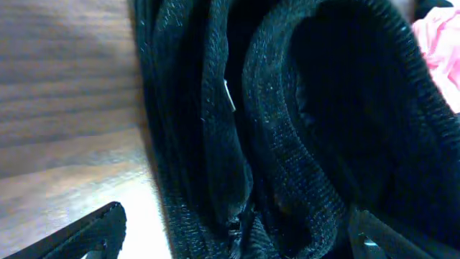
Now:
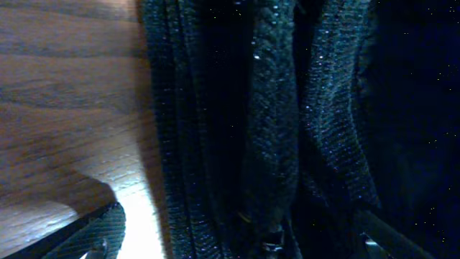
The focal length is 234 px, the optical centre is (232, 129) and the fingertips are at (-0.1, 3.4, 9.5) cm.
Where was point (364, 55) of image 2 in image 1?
[299, 97]
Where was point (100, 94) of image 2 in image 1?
[124, 153]
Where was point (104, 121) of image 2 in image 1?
[126, 170]
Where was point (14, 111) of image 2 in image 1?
[73, 171]
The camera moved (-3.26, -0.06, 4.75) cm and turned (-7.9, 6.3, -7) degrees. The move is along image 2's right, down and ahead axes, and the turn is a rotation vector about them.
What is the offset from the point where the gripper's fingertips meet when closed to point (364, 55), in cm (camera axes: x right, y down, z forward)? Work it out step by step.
In image 1: (299, 97)
Lens distortion: small
Corrected for the turn = (299, 97) rotated by (7.9, -6.3, 7) degrees = (279, 72)
Parallax in x = 279 - 364 = -85 px
Pixels from centre = 279 - 232 = 47 px
Depth = (focal length * move right - pixels from centre * move ahead) / parallax = (234 * (-3.26) - 47 * 4.75) / (-85) = (-762.84 - 223.25) / (-85) = -986.09 / (-85) = 11.6 cm
Right of the camera = (x - centre x) * depth / focal length = (364 - 232) * 11.6 / 234 = 6.5 cm
Down from the camera = (y - centre y) * depth / focal length = (55 - 129) * 11.6 / 234 = -3.7 cm
Offset = (right, down, depth) - fingertips = (6.5, -3.7, 11.6) - (-0.1, 3.4, 9.5) = (6.6, -7.1, 2.1) cm
Would the fingertips close on that exact spot? no
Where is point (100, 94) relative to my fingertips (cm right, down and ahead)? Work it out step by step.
In image 1: (124, 153)
Lens distortion: small
Corrected for the turn = (124, 153) rotated by (7.9, -6.3, 7) degrees = (91, 105)
Parallax in y = 105 - 94 = 11 px
Pixels from centre = 105 - 129 = -24 px
Depth = (focal length * move down - pixels from centre * move ahead) / parallax = (234 * (-0.06) - (-24) * 4.75) / 11 = (-14.04 - (-114)) / 11 = 99.96 / 11 = 9.1 cm
Right of the camera = (x - centre x) * depth / focal length = (100 - 232) * 9.1 / 234 = -5.1 cm
Down from the camera = (y - centre y) * depth / focal length = (94 - 129) * 9.1 / 234 = -1.4 cm
Offset = (right, down, depth) - fingertips = (-5.1, -1.4, 9.1) - (-0.1, 3.4, 9.5) = (-5.0, -4.8, -0.4) cm
Would the fingertips close on that exact spot? no
